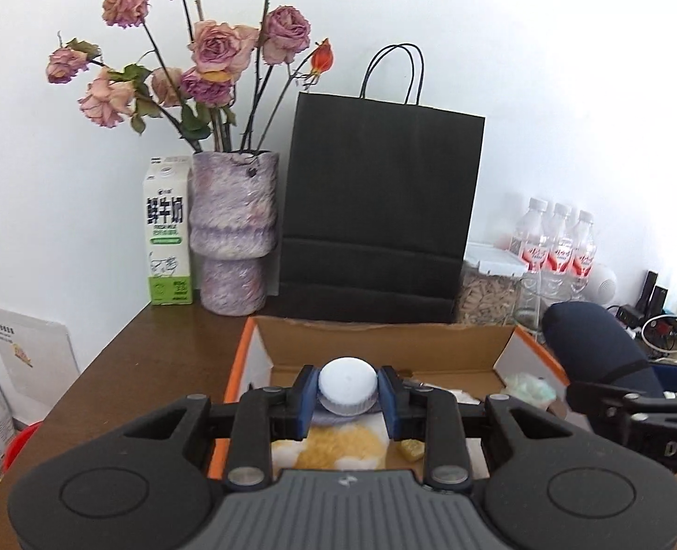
The photo places the brown wooden table @ column 133, row 363 at a depth of 14.4 inches.
When the black paper bag @ column 379, row 209 and the yellow plush toy @ column 343, row 449 are compared by camera distance, the farther is the black paper bag.
Of the small round white plastic cap @ column 346, row 390 and pixel column 130, row 235, the one farther from the camera is pixel column 130, row 235.
Taking depth into account, the black paper bag @ column 379, row 209 and the small round white plastic cap @ column 346, row 390 are 13.6 inches apart.
The distance from the camera to pixel column 548, row 117 comes out to 19.4 inches.
The depth of pixel column 586, row 90 is 18.3 inches.
From the look of it, pixel column 336, row 446 is 8.8 inches from the camera.
